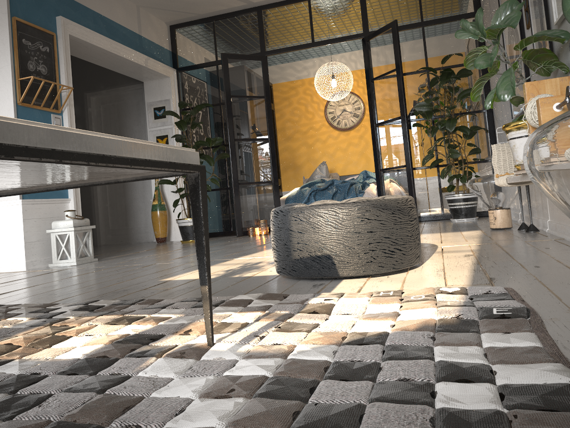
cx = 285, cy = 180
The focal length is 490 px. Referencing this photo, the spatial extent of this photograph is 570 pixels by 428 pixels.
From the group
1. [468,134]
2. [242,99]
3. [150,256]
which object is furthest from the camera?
[242,99]

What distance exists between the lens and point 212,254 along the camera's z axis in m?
4.04

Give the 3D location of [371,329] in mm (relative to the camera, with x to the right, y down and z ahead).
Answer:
(215, 372, 1232)

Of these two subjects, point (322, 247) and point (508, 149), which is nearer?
point (322, 247)

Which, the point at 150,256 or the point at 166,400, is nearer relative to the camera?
the point at 166,400

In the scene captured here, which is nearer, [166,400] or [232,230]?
[166,400]

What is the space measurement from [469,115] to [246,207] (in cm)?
288

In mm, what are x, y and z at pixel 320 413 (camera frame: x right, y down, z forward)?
(56, 363, 766)

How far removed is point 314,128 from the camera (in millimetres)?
9012

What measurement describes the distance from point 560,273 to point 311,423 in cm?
150

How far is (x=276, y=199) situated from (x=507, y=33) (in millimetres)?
3354

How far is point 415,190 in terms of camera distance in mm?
5897

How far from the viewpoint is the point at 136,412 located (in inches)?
33.4

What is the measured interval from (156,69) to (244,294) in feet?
16.4

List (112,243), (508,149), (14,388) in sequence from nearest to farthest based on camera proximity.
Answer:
(14,388) → (508,149) → (112,243)

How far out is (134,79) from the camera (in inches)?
283

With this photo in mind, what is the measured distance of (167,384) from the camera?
38.9 inches

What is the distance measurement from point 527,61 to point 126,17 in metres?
4.72

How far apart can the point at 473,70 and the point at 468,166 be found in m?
1.24

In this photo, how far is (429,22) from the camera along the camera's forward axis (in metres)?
5.88

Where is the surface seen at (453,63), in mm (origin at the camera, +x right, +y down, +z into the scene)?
(1984, -1377, 5802)

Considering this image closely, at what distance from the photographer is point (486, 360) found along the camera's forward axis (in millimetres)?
956

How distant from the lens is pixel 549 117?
6.82ft
